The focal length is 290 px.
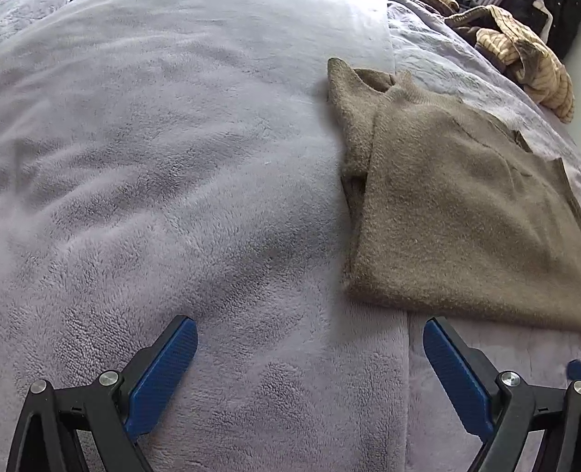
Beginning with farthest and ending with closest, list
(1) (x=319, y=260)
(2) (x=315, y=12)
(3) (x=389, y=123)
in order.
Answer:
(2) (x=315, y=12)
(3) (x=389, y=123)
(1) (x=319, y=260)

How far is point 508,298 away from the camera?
16.7cm

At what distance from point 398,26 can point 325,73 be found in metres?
0.395

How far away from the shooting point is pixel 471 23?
1.790 ft

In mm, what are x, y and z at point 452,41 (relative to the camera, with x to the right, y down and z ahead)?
(333, -415, 427)

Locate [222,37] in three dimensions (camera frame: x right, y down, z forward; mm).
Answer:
(-73, -201, 234)

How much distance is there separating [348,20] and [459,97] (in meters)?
0.220

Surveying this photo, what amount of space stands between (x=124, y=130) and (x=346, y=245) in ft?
0.529

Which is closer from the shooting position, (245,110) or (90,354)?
(90,354)

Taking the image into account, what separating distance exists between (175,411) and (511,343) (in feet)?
0.724

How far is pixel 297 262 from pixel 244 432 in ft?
0.296

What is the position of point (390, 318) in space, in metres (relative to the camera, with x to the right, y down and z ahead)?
(0.055, 0.046, 0.148)

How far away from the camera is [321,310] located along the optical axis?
144mm

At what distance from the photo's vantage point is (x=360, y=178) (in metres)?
0.183

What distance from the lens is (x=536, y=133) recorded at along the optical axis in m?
0.354

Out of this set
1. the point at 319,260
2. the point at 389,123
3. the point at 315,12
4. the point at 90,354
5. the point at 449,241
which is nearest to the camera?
the point at 90,354

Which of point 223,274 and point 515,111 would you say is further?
point 515,111

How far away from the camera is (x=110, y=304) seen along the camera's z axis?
0.337 feet

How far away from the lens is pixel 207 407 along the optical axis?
0.333 ft

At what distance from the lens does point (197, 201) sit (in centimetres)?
14.8

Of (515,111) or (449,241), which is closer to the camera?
(449,241)

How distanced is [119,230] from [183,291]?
0.047 metres

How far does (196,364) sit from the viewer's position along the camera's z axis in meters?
0.109
